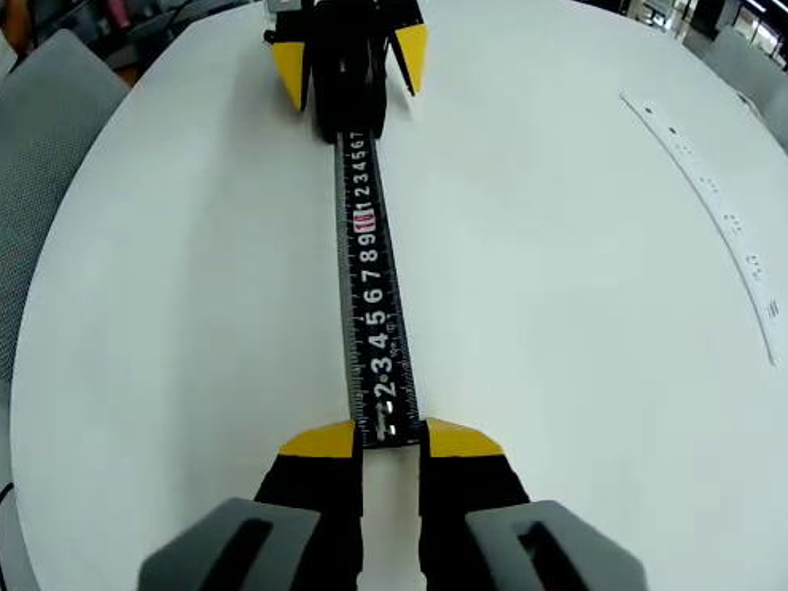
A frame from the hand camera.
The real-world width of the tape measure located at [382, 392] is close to 2.4 cm.
